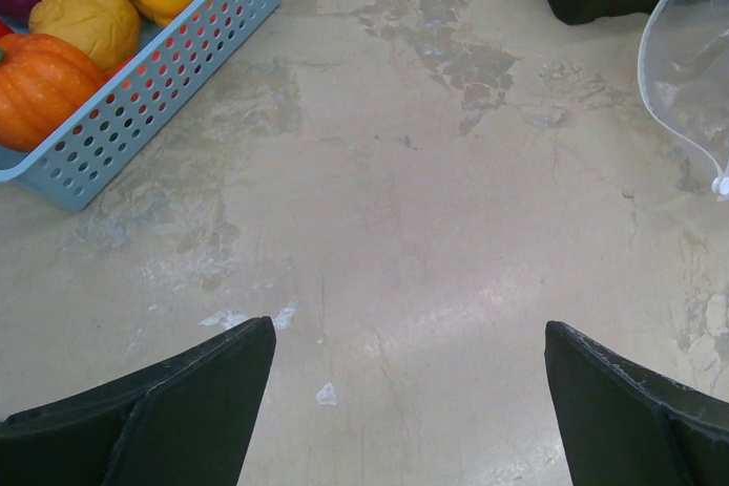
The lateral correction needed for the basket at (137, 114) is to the left.
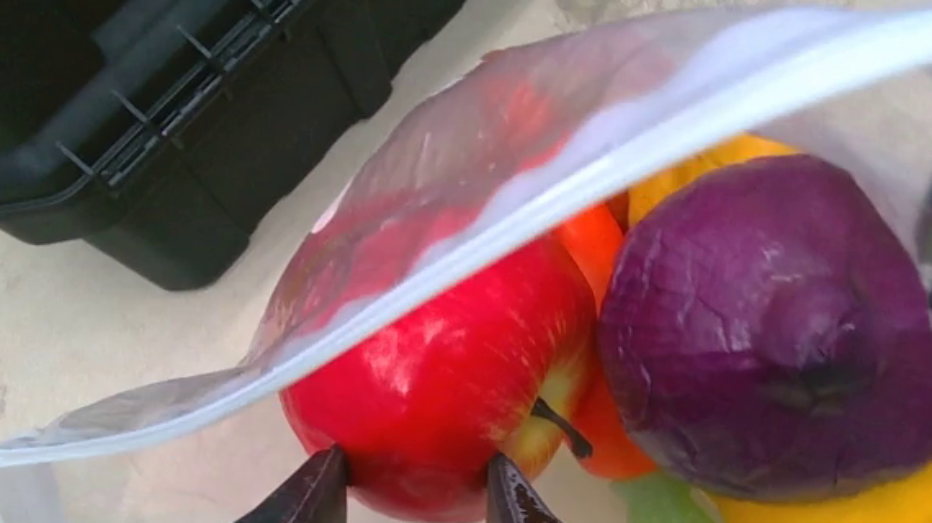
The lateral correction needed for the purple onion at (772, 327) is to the right.
